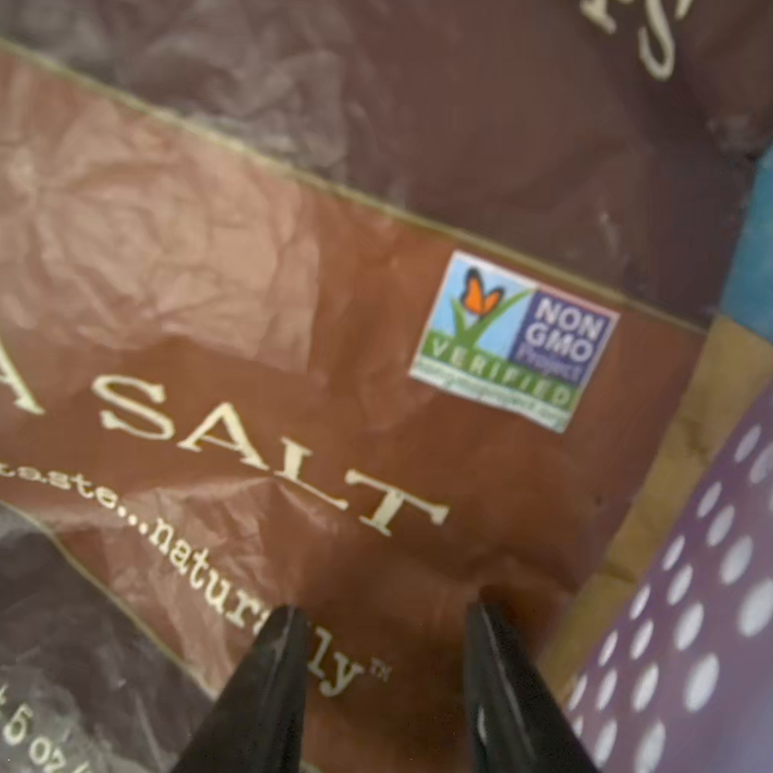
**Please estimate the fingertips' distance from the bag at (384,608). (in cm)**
The fingertips are 0.7 cm from the bag at (384,608).

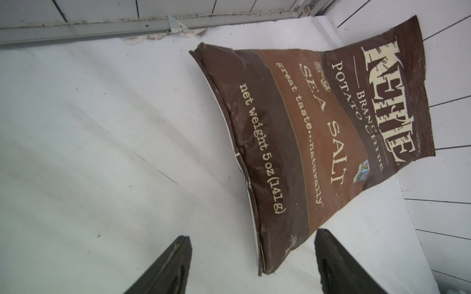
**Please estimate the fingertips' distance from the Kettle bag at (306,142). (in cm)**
The fingertips are 8.3 cm from the Kettle bag at (306,142).

